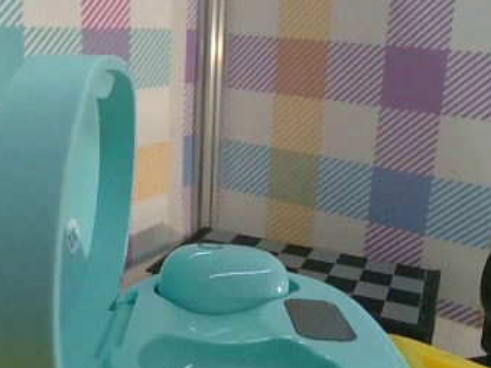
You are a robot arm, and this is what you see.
Q1. If the blue earbud at (x=205, y=277) and the case lid swapped places, which one would move rightward in the picture, the case lid or the blue earbud at (x=205, y=277)?
A1. the case lid

Q2. Which half of the photo should I crop off to keep the case lid, right or left?
A2. right

Q3. To get the blue earbud at (x=205, y=277) sharp after focusing on the case lid, would the focus have to move farther out?
A3. yes

Q4. Scrolling through this picture from its lower end, which of the blue earbud at (x=205, y=277) or the case lid do you come across first?
A4. the blue earbud

